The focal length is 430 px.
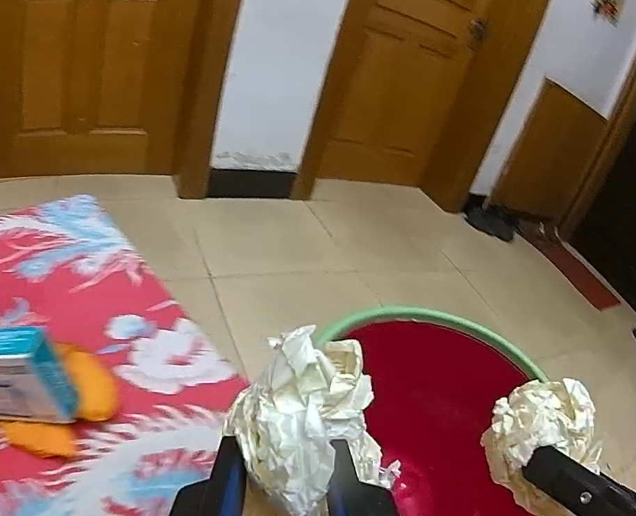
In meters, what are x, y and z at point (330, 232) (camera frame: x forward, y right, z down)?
(1.612, 0.048, -0.096)

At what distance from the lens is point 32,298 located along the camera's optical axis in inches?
10.08

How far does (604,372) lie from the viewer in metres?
1.44

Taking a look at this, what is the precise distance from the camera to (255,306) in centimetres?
116.0

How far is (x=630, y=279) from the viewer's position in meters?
2.14

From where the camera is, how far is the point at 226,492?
82mm

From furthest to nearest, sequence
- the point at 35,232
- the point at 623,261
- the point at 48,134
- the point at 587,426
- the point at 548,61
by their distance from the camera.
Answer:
the point at 623,261 → the point at 548,61 → the point at 48,134 → the point at 35,232 → the point at 587,426

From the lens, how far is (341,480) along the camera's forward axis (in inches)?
3.50

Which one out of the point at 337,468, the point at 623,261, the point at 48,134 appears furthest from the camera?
the point at 623,261

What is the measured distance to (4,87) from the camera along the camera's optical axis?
1.19 m

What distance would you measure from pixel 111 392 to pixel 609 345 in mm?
2086

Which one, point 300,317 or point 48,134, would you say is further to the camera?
point 48,134

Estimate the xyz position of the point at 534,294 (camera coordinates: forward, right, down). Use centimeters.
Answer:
(175.2, 97.9, 12.5)

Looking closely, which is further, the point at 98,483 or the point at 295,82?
the point at 295,82

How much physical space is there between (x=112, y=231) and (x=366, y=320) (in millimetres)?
236

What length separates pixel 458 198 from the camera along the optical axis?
84.40 inches

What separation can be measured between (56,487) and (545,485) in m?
0.23

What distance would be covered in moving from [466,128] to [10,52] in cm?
202.3

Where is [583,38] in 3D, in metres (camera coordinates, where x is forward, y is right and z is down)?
(1.735, 1.400, -1.247)

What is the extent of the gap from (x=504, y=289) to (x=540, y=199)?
39.67 inches

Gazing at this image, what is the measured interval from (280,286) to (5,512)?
1129 millimetres

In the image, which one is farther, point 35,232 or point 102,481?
point 35,232

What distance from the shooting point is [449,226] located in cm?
201.9
